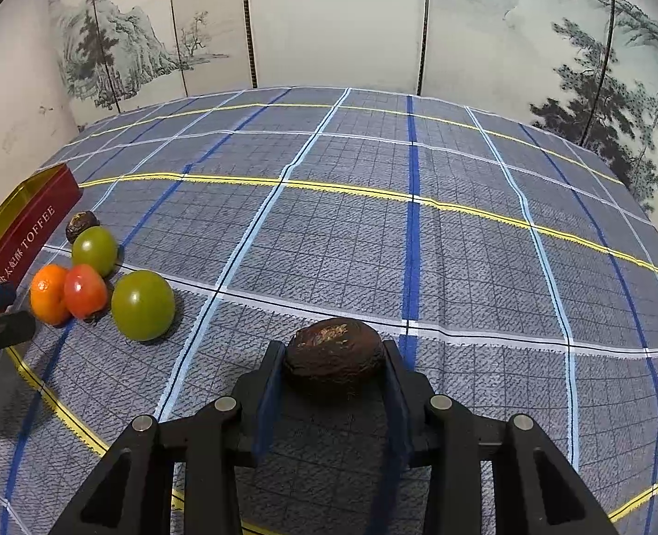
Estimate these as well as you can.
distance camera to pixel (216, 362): 0.13 m
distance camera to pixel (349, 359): 0.10 m
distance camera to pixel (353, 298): 0.15 m
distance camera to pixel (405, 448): 0.06 m
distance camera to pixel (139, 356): 0.12 m
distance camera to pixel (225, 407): 0.07 m
